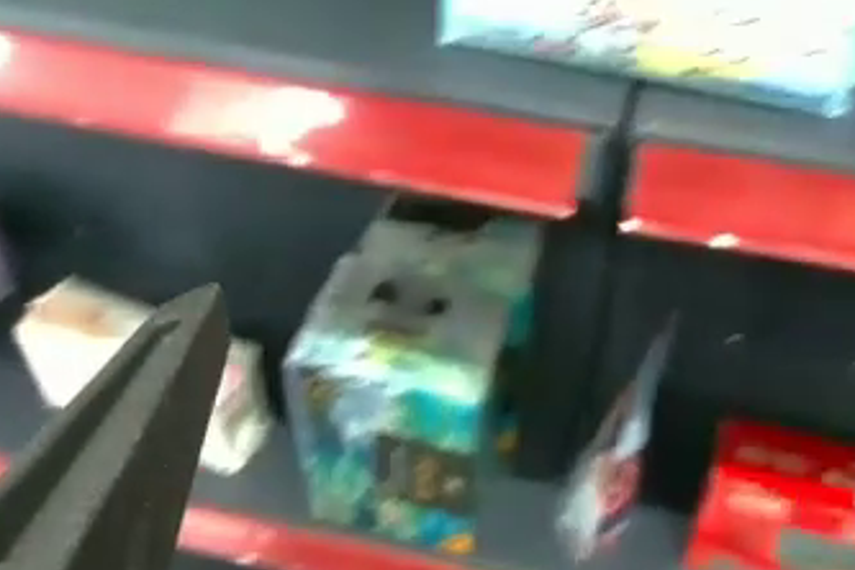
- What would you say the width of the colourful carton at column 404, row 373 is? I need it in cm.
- about 14.0 centimeters
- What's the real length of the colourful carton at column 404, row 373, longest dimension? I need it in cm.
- about 25.3 centimeters
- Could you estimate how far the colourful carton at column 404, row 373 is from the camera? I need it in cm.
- about 55.2 centimeters
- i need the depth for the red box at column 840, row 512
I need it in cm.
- about 59.6 centimeters
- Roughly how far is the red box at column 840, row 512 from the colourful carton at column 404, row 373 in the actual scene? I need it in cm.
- about 32.3 centimeters
